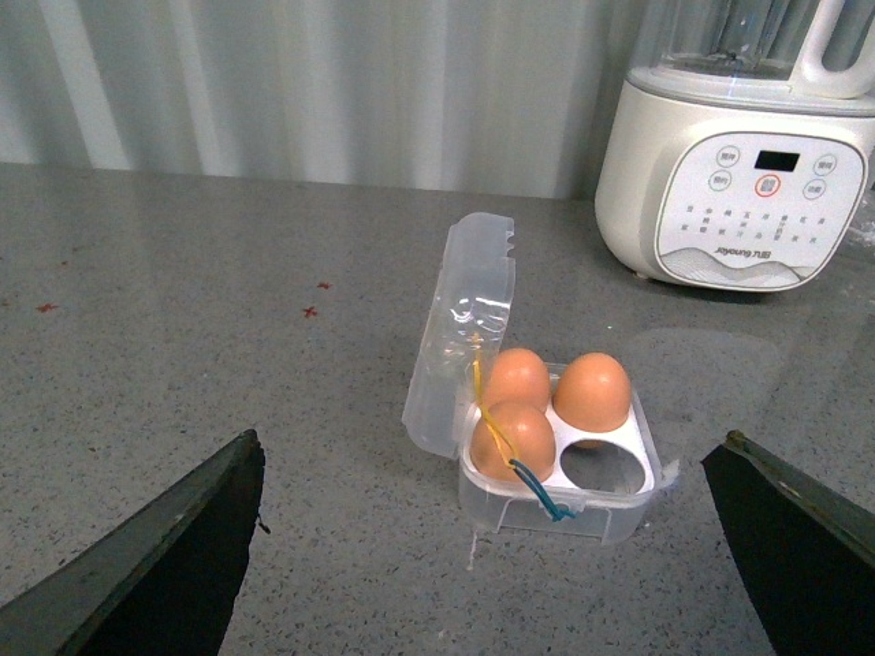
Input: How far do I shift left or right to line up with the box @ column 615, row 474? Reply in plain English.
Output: Something like 3.4 inches right.
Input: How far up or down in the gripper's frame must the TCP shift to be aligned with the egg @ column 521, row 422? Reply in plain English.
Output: Move the gripper 3.8 inches down.
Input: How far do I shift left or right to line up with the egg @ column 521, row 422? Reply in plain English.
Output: Something like 1.3 inches right.
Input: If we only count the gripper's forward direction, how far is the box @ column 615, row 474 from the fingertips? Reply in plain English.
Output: 5.4 inches in the pointing direction.
